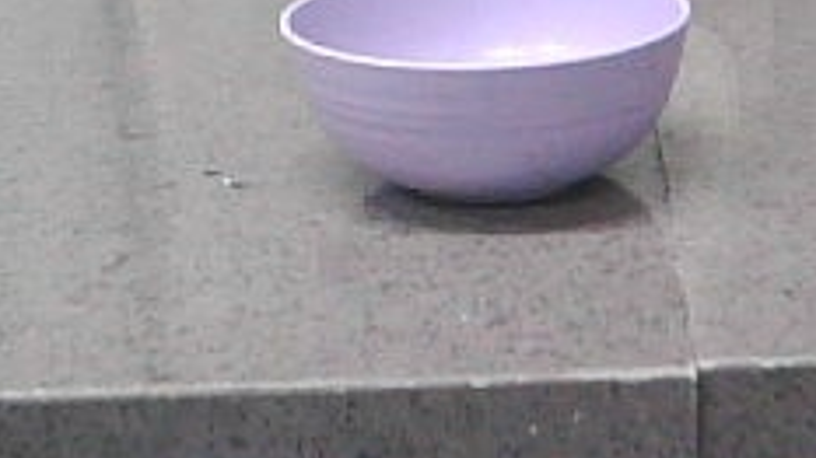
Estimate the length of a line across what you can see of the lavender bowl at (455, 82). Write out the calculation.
Actual size ≈ 11.6 cm
Edges: (302, 82), (674, 82)
Size in pixels = 674 − 302 = 372 px
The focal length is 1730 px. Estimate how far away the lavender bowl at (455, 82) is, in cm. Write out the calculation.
Distance from the camera = focal length × actual size ÷ size in pixels = 1730 × 11.6 ÷ 372 = 53.9 cm
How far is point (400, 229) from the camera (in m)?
0.548
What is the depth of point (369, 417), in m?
0.450
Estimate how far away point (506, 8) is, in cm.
62.9
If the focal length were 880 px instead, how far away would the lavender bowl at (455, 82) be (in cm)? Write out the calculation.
Distance from the camera = focal length × actual size ÷ size in pixels = 880 × 11.6 ÷ 372 = 27.4 cm
